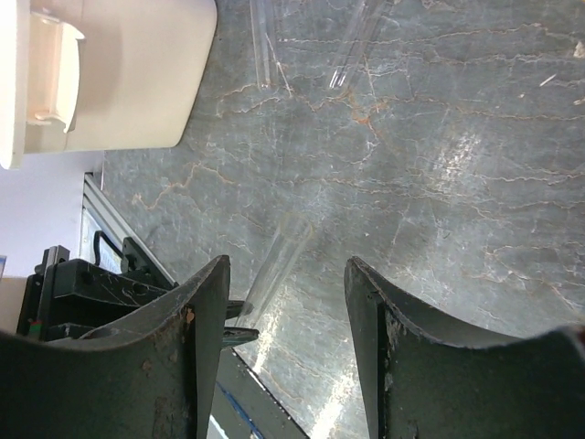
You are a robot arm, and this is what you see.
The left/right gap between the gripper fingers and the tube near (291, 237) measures 0.4 cm to the right.
